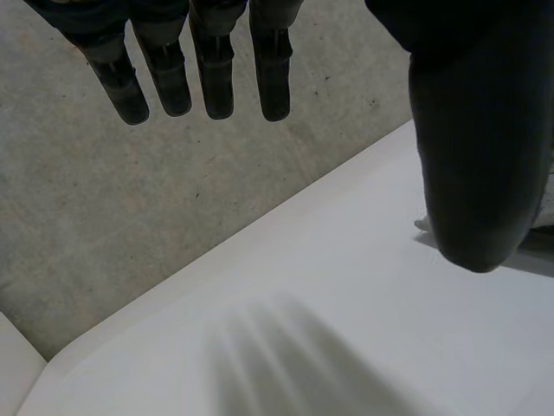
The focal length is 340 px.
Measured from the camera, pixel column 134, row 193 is 23.3 inches away.
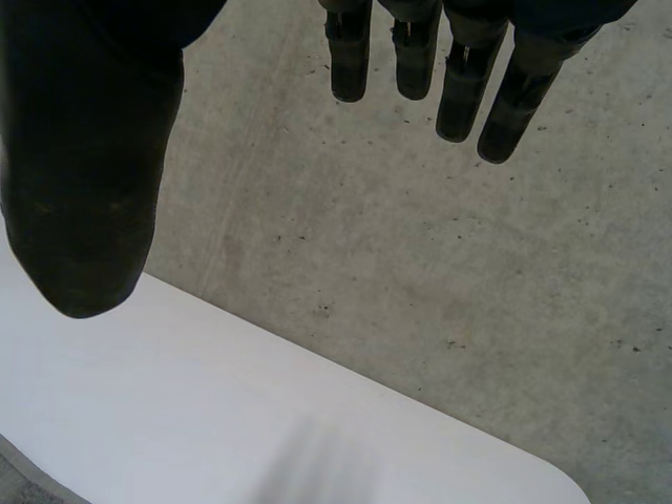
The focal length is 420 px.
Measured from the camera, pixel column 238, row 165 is 26.4 inches away.
